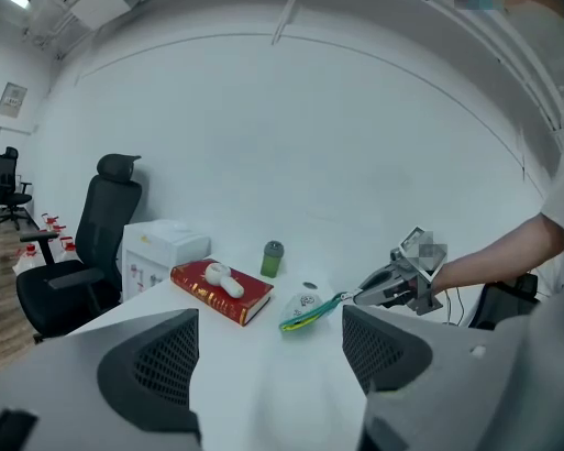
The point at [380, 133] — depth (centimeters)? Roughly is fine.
The camera is 77cm from the point at [380, 133].

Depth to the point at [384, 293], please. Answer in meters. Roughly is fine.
I'd estimate 0.27m.

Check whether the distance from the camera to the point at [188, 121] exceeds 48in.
No

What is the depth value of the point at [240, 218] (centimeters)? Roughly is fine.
That's 84cm.

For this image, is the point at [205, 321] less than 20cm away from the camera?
No

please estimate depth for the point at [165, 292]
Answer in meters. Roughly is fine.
I'd say 0.39m.

